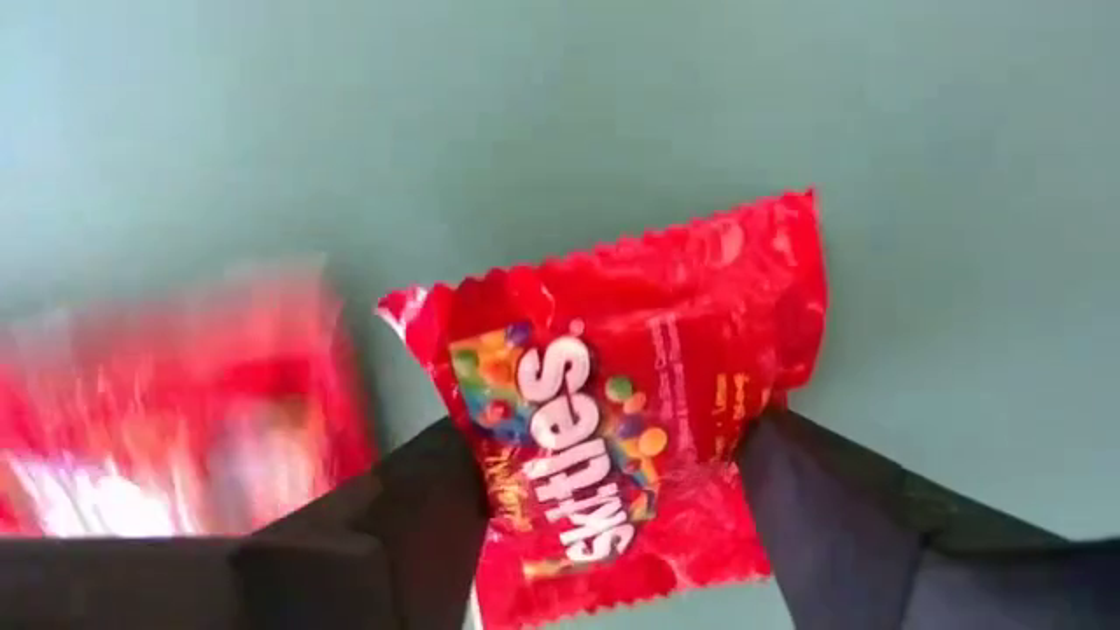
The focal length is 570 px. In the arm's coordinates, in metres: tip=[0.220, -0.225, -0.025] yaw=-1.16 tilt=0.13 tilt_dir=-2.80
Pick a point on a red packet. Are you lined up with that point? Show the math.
Red packet: pixel (608, 356)
Where the gripper would land: (617, 419)
Error right in the picture: about -0.003 m
Error up in the picture: about 0.023 m
Picture right, in the arm's axes = (cos(yaw), sin(yaw)) = (cos(-1.16), sin(-1.16)) = (0.399, -0.917)
Picture up, in the arm's axes = (-sin(yaw), cos(yaw)) = (0.917, 0.399)
Move = error right * picture right + error up * picture up = -0.003 * (0.399, -0.917) + 0.023 * (0.917, 0.399) = (0.020, 0.012) m
Goal = tip + move = (0.220, -0.225) + (0.020, 0.012) = (0.240, -0.213) m
Distance to move = sqrt(0.020^2 + 0.012^2) = 0.023 m
Lined up (within 0.02 m)? 0.023 >= 0.02, so no
